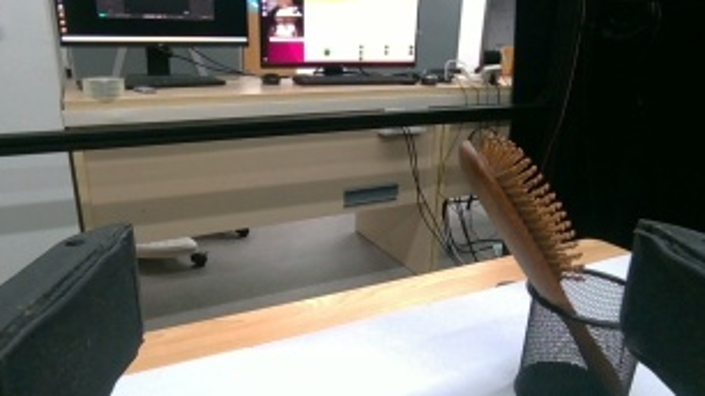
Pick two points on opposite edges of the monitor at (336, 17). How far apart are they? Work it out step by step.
Actual size ≈ 59.7 cm
Endpoints: (261, 14), (417, 21)
Apparent size = sqrt((417 - 261)^2 + (21 - 14)^2) = 156 px
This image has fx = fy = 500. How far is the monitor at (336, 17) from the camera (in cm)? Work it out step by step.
Depth = focal length * actual size / apparent size = 500 * 59.7 / 156 = 191.3 cm
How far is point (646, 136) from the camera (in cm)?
147.1
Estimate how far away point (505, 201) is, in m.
0.322
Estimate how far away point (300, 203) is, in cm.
164.9
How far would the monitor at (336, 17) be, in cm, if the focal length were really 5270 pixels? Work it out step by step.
Depth = focal length * actual size / apparent size = 5270 * 59.7 / 156 = 2016.8 cm
